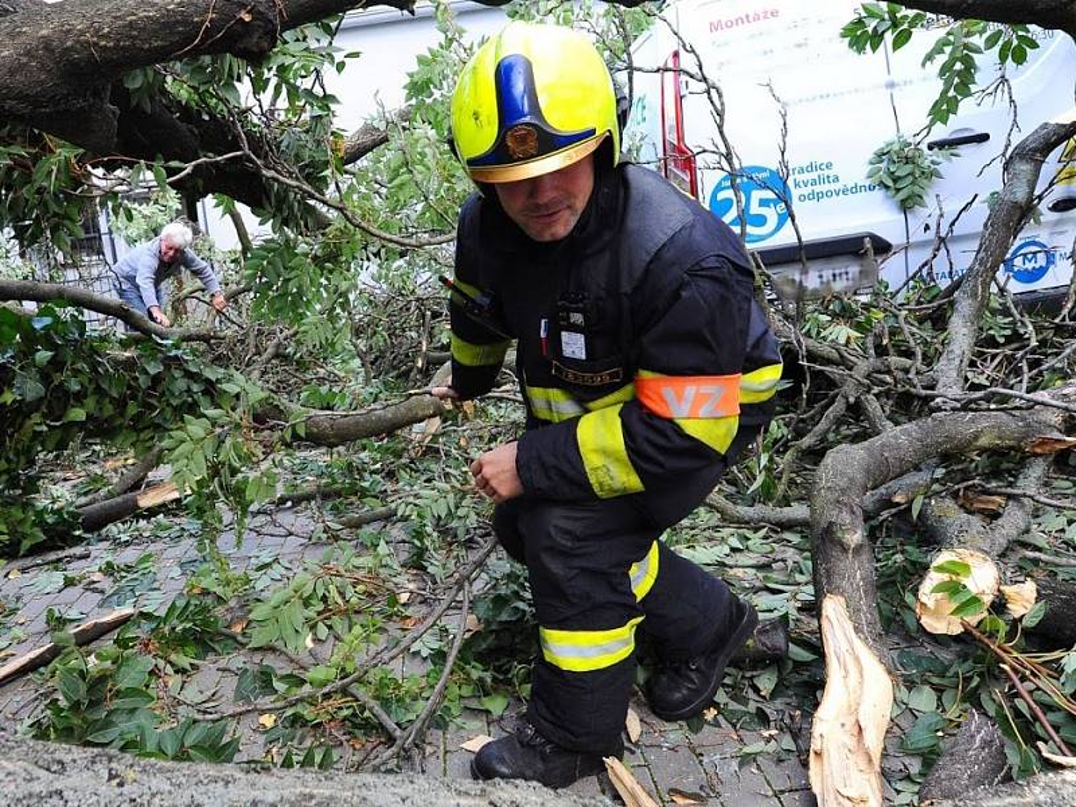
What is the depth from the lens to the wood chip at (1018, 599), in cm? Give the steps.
Edge pixels: (1018, 582), (1018, 618)
Physical size across the line of sight ~ 10.3 cm
Size in the image = 618 - 582 = 36 px
Focal length ~ 780 px
Distance = focal length * physical size / size in the image = 780 * 10.3 / 36 = 223.2 cm
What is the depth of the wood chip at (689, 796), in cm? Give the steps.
Edge pixels: (667, 793), (706, 801)
Physical size across the line of sight ~ 10.4 cm
Size in the image = sqrt((706 - 667)**2 + (801 - 793)**2) = 40 px
Distance = focal length * physical size / size in the image = 780 * 10.4 / 40 = 202.8 cm
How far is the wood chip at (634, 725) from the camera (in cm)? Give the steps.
Edge pixels: (632, 708), (635, 743)
Physical size across the line of sight ~ 10.4 cm
Size in the image = sqrt((635 - 632)**2 + (743 - 708)**2) = 35 px
Distance = focal length * physical size / size in the image = 780 * 10.4 / 35 = 231.8 cm
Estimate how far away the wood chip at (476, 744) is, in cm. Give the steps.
Edge pixels: (464, 750), (490, 736)
Physical size across the line of sight ~ 8.8 cm
Size in the image = sqrt((490 - 464)**2 + (750 - 736)**2) = 30 px
Distance = focal length * physical size / size in the image = 780 * 8.8 / 30 = 228.8 cm
